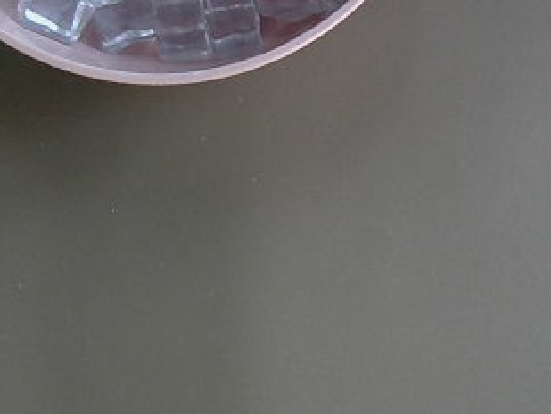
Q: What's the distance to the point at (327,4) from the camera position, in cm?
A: 30.0 centimeters
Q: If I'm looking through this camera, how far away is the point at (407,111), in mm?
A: 363 millimeters
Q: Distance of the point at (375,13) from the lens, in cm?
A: 36.3 centimeters
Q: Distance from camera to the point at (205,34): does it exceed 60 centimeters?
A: no
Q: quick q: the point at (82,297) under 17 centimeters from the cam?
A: no
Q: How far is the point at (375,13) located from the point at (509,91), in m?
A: 0.069 meters
